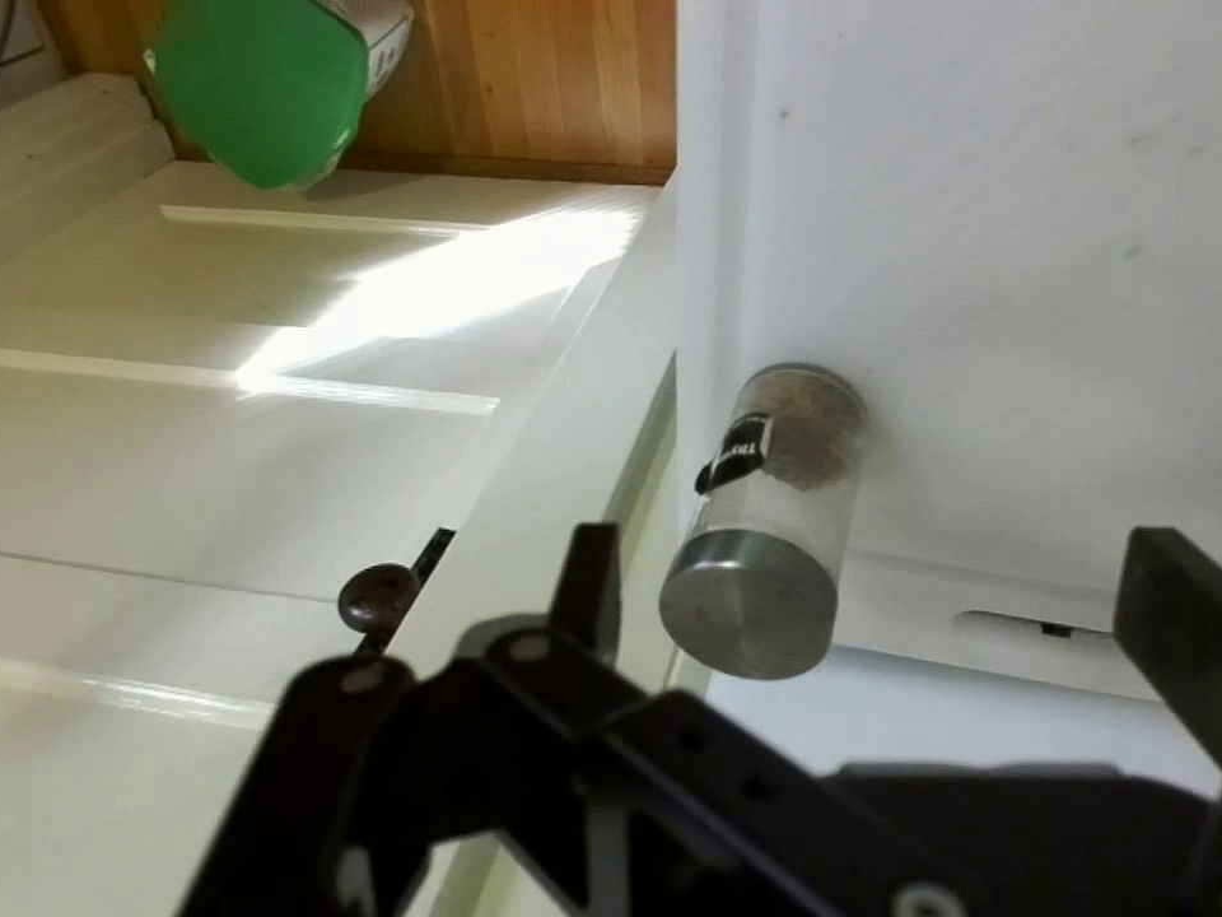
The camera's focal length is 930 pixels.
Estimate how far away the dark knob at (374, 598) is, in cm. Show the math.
Real size ≈ 5.3 cm
Edge pixels: (355, 631), (395, 564)
Apparent size = √((395 − 355)² + (631 − 564)²) = 78 px
Distance = focal length × real size ÷ apparent size = 930 × 5.3 ÷ 78 = 63.2 cm
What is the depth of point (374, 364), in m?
1.037
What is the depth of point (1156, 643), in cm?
14.7
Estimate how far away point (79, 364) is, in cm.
106.1
